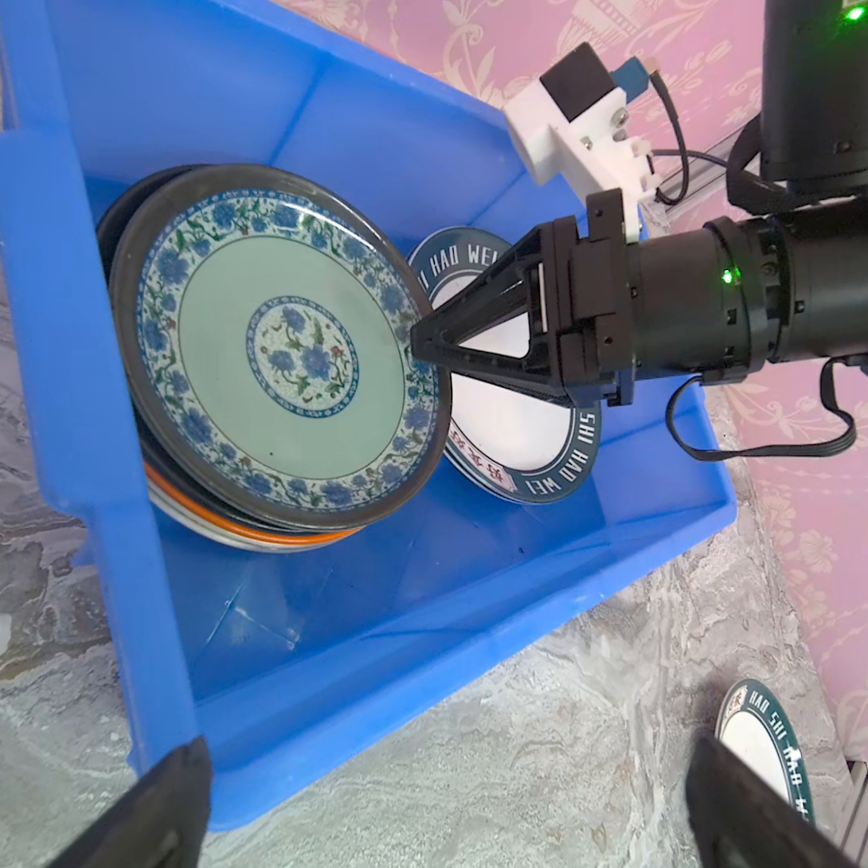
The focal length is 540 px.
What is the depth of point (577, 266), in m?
0.206
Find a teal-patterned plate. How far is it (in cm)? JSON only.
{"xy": [266, 296], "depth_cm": 23.5}
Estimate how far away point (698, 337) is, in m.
0.212
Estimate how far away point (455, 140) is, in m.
0.285
